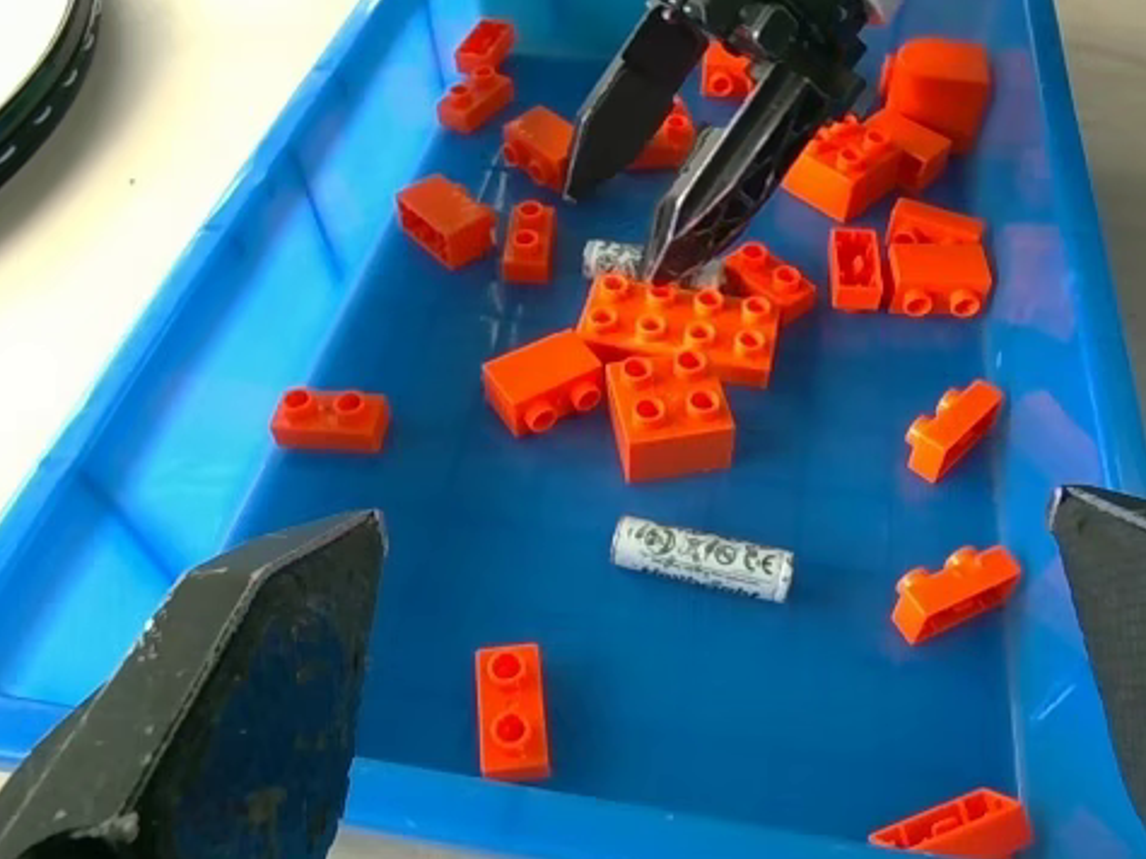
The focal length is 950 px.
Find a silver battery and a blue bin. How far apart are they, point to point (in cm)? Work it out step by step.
Silver battery: pixel (700, 558), depth: about 23.2 cm
Blue bin: pixel (734, 734), depth: about 21.8 cm
Gap in the image plane: about 4.0 cm
Depth gap = 23.2 - 21.8 = 1.4 cm
Distance = sqrt(gap in the image plane^2 + depth gap^2) = sqrt(4.0^2 + 1.4^2) = 4.2 cm
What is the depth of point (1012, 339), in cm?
26.5
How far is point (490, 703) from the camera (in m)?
0.213
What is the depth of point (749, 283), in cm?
28.9
